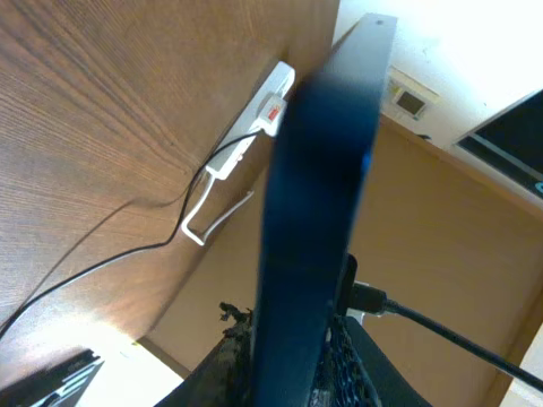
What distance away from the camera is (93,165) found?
0.322m

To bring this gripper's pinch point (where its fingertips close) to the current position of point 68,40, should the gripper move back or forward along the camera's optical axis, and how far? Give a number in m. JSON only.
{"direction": "forward", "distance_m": 0.135}

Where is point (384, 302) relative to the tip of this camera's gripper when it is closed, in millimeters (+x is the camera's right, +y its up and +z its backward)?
(59, -25, -119)

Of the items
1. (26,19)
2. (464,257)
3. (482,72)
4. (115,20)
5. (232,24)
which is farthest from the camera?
(464,257)

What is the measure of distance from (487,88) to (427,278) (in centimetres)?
45.7

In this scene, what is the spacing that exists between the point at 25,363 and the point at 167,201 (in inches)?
9.43

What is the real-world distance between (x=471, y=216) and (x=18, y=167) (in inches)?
36.43

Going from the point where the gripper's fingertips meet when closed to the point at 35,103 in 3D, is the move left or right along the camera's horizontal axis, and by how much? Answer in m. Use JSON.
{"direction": "left", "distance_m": 0.151}

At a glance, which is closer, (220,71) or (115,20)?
(115,20)

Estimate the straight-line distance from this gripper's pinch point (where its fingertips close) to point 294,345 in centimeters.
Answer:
2.7

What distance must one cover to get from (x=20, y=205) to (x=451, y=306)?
879 millimetres

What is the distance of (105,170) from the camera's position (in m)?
0.342

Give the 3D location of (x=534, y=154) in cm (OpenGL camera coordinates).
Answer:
(56.8, 10.7, -73.9)

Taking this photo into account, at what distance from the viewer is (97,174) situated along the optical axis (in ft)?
1.104

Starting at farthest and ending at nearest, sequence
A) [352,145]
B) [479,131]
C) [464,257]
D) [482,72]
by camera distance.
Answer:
[464,257] → [479,131] → [482,72] → [352,145]

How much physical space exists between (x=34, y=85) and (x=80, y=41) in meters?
0.039

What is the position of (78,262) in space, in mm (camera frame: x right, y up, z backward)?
(-200, -62, -401)

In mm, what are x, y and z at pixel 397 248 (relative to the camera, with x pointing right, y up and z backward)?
(312, -110, -883)

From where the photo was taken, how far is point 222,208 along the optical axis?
809 millimetres

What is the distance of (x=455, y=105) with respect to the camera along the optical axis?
2.413 feet

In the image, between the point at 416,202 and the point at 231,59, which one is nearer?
the point at 231,59

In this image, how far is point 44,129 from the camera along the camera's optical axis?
25.5 centimetres

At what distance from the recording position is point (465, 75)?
63.7 centimetres

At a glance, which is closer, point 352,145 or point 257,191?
point 352,145

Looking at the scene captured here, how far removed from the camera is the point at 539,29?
469 mm

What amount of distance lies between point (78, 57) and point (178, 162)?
0.228 m

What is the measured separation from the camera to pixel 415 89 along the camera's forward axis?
0.761 meters
